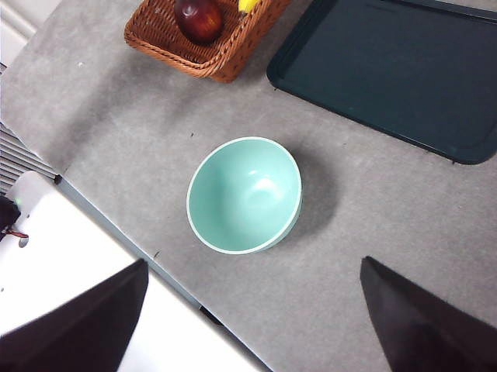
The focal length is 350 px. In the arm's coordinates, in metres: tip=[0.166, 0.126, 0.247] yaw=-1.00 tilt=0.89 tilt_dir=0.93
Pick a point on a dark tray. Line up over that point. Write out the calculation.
Dark tray: at (402, 67)
Spot straight below the gripper: (354, 320)
Error right in the picture: about 0.081 m
Error up in the picture: about 0.251 m
Picture right, in the arm's axes = (cos(yaw), sin(yaw)) = (cos(-1.00), sin(-1.00)) = (0.540, -0.841)
Picture up, in the arm's axes = (-sin(yaw), cos(yaw)) = (0.841, 0.540)
Move = error right * picture right + error up * picture up = 0.081 * (0.540, -0.841) + 0.251 * (0.841, 0.540) = (0.255, 0.067) m
Target = tip + move = (0.166, 0.126) + (0.255, 0.067) = (0.421, 0.193) m
Length of the move = sqrt(0.255^2 + 0.067^2) = 0.264 m
Lined up already (within 0.02 m)? 0.264 >= 0.02, so no
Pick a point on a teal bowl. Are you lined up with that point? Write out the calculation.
Teal bowl: at (244, 199)
Spot straight below the gripper: (354, 320)
Error right in the picture: about -0.104 m
Error up in the picture: about 0.129 m
Picture right, in the arm's axes = (cos(yaw), sin(yaw)) = (cos(-1.00), sin(-1.00)) = (0.540, -0.841)
Picture up, in the arm's axes = (-sin(yaw), cos(yaw)) = (0.841, 0.540)
Move = error right * picture right + error up * picture up = -0.104 * (0.540, -0.841) + 0.129 * (0.841, 0.540) = (0.052, 0.157) m
Target = tip + move = (0.166, 0.126) + (0.052, 0.157) = (0.218, 0.283) m
Length of the move = sqrt(0.052^2 + 0.157^2) = 0.165 m
Lined up (within 0.02 m)? 0.165 >= 0.02, so no
